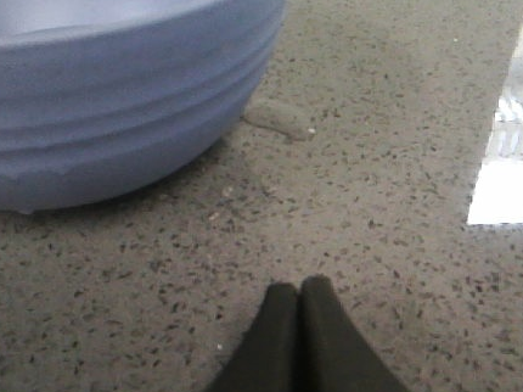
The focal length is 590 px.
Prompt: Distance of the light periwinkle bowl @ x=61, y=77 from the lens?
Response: The light periwinkle bowl appears at a camera distance of 0.120 m.

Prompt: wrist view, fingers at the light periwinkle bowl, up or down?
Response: Going by the hand-eye camera, the hand must shift toward the light periwinkle bowl up.

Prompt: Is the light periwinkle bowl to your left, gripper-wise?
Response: yes

